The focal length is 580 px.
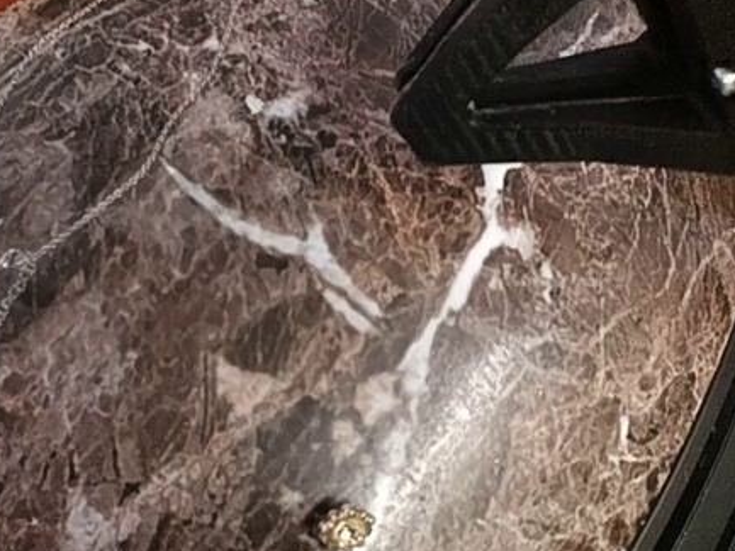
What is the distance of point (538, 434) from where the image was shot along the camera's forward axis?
15.8 centimetres

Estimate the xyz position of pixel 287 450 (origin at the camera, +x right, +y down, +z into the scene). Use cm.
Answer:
(-1.9, 4.3, 13.7)

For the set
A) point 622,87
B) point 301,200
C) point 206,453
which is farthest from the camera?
point 301,200

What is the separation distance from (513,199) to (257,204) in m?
0.078

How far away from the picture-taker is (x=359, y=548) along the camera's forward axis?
0.444 feet

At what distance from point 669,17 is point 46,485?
0.165 metres

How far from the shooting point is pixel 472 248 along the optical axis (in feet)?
0.547

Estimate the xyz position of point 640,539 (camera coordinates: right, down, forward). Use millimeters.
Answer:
(89, 83, 160)

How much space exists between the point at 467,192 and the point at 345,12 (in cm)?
7.1

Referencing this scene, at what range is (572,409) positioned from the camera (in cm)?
16.4

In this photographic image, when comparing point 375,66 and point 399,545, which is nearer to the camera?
point 399,545

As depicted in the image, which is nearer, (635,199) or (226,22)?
(226,22)

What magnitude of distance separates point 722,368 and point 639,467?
5.7cm

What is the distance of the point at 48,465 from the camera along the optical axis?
0.119 meters

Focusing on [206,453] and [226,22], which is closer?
[206,453]

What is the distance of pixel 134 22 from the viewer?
155 millimetres

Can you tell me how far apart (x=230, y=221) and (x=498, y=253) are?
3.04 inches

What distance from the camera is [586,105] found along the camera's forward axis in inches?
4.19

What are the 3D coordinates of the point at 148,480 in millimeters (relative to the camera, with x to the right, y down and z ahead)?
(-52, 48, 126)

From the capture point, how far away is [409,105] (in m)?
0.113

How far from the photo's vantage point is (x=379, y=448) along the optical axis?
5.67 inches

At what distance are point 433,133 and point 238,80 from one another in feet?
0.236

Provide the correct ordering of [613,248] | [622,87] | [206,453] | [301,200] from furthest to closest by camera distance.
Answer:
1. [613,248]
2. [301,200]
3. [206,453]
4. [622,87]
